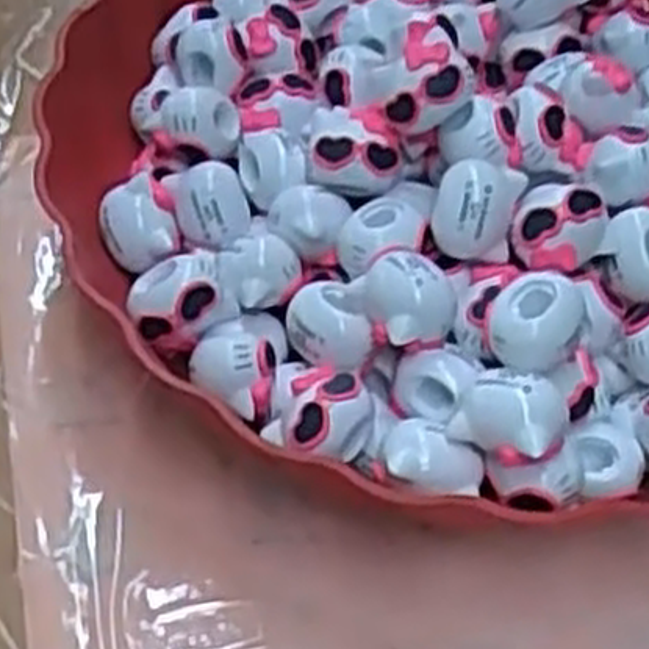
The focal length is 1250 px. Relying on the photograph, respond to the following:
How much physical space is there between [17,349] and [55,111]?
7.1cm

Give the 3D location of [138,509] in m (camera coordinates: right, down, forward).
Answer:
(-0.049, 0.048, 0.327)

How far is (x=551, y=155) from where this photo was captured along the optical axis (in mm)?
360

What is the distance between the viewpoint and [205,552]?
32.1cm

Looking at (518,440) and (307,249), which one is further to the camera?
(307,249)

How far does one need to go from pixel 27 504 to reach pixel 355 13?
0.19m

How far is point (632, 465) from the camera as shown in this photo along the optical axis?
32.3 centimetres

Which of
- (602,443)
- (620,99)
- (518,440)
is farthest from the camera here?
(620,99)

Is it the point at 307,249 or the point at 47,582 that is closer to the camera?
the point at 47,582

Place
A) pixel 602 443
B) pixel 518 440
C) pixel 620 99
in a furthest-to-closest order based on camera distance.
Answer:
pixel 620 99, pixel 602 443, pixel 518 440

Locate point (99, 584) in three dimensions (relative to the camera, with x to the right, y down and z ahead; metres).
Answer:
(-0.056, 0.065, 0.313)

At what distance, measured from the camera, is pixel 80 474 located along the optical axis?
1.083 ft

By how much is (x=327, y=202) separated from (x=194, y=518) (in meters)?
0.09

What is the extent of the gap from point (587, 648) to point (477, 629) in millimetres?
28

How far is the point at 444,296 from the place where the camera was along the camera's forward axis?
0.32 m

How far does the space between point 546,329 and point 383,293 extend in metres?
0.04

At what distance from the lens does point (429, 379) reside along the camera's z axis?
1.041ft

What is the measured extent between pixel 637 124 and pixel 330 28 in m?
0.10

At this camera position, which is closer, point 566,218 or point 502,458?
point 502,458

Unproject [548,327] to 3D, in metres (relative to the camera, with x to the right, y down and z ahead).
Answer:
(0.054, 0.001, 0.301)

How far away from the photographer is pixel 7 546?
31.7 centimetres

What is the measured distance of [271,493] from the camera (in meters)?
0.33

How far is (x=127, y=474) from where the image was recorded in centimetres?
33.3
